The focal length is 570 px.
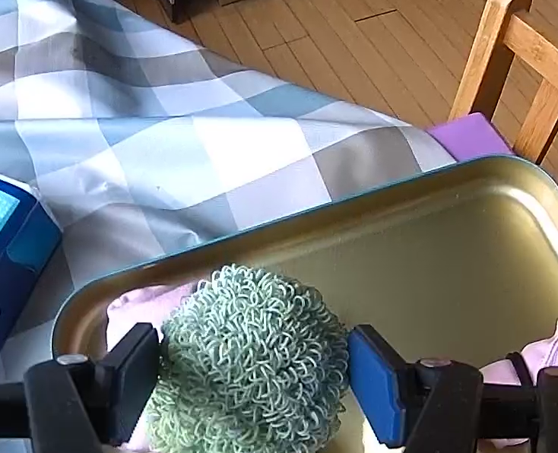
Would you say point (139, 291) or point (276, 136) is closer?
point (139, 291)

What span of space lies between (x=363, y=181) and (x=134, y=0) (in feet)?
3.091

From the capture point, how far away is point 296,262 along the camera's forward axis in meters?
0.324

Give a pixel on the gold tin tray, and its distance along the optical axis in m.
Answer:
(470,245), 0.323 m

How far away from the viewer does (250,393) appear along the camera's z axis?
0.399ft

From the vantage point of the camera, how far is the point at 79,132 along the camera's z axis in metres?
0.380

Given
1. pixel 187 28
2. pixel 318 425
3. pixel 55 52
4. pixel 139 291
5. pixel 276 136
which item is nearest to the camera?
pixel 318 425

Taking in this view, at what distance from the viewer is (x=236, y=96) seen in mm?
460

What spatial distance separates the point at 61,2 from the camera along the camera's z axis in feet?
1.674

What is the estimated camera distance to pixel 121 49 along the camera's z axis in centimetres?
52.2

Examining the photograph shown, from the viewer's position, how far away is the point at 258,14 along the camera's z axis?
3.391 ft

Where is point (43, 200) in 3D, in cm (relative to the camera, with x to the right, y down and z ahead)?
(-16.1, -1.7, 36.7)

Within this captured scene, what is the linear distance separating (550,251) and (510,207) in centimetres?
3.8

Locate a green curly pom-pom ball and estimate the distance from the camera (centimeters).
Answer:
(250, 375), 12.2 centimeters

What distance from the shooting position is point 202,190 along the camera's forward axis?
0.372 meters

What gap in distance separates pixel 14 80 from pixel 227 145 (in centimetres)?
20.4

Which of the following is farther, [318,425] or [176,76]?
[176,76]

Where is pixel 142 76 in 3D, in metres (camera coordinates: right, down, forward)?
(-0.122, -0.135, 0.489)
